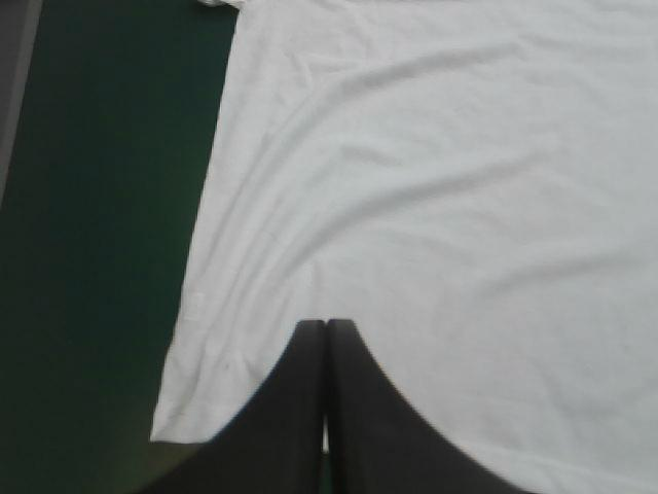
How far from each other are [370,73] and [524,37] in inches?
5.25

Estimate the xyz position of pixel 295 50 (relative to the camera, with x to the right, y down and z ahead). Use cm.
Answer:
(-2.7, -15.9, 47.5)

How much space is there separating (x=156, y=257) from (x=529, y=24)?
37.0 centimetres

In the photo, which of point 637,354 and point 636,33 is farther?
point 636,33

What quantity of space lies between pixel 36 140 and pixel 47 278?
144 millimetres

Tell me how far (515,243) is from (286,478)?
33.4 cm

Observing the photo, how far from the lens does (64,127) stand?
0.48 m

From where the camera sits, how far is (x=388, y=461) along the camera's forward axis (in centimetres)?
6.5

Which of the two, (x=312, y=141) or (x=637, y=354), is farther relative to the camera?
(x=312, y=141)

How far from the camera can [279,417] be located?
77 mm

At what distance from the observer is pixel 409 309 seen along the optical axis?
0.36 metres

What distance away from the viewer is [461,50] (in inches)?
17.42

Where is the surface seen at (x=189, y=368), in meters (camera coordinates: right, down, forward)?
(-0.096, 0.105, 0.365)

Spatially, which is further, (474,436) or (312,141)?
(312,141)

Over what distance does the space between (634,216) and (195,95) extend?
1.217 ft

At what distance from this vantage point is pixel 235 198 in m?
0.42

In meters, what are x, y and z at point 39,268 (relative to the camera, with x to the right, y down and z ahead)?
(-0.235, 0.038, 0.424)

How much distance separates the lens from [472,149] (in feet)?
1.31

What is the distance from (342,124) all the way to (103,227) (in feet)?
0.72

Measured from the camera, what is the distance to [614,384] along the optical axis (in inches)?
12.49

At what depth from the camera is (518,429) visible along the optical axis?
12.45 inches
